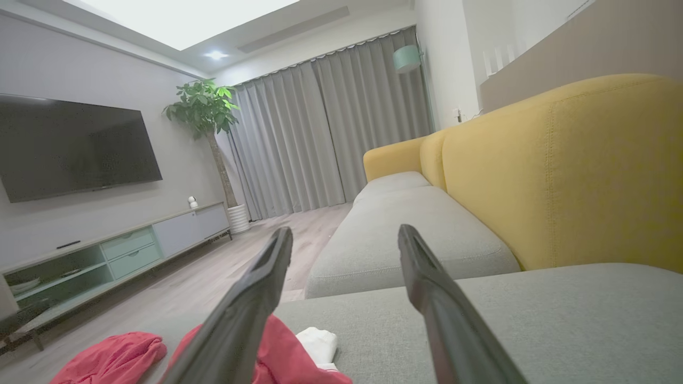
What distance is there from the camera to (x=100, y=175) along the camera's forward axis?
6.985 feet

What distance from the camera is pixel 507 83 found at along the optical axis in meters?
1.258

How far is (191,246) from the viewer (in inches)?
101.32

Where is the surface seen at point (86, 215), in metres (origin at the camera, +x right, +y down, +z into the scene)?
(-2.072, 0.013, 2.061)

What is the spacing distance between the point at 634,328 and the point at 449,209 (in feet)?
2.400

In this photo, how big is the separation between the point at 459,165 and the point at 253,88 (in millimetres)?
3645

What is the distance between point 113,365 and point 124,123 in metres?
2.857

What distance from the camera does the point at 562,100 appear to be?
50.0 cm

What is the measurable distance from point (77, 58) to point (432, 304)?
3412mm

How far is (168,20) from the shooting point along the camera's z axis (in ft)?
8.003

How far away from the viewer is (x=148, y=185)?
2651mm

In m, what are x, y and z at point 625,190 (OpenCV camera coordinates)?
(0.527, -0.043, 0.467)

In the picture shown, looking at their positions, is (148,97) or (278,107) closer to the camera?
(148,97)

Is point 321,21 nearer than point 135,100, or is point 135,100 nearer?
point 135,100

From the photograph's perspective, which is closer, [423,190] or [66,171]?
[423,190]

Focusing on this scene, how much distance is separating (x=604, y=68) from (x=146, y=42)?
3.836 metres

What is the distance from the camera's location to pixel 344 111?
3.717 meters

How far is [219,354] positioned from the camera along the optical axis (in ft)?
0.200

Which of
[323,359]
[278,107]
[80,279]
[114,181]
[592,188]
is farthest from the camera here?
[278,107]

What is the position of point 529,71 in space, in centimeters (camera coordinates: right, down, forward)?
(75.9, -57.7, 103.9)

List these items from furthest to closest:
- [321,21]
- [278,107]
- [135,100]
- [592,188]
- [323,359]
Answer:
[278,107] > [321,21] > [135,100] > [592,188] > [323,359]

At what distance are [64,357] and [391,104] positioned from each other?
151.79 inches

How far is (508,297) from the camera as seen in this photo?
0.384 metres
